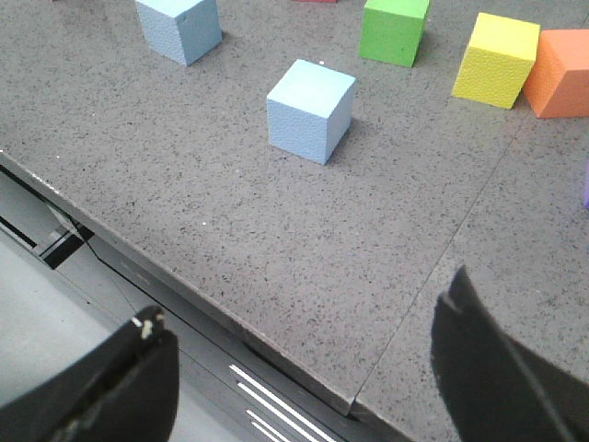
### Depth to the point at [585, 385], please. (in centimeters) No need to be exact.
7 cm

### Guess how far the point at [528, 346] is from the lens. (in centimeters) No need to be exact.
32 cm

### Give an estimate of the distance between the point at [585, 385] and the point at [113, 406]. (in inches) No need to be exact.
3 in

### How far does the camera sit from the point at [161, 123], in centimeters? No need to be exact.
45 cm

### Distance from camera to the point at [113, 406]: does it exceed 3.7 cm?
yes

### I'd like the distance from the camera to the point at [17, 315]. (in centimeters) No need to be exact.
120 cm

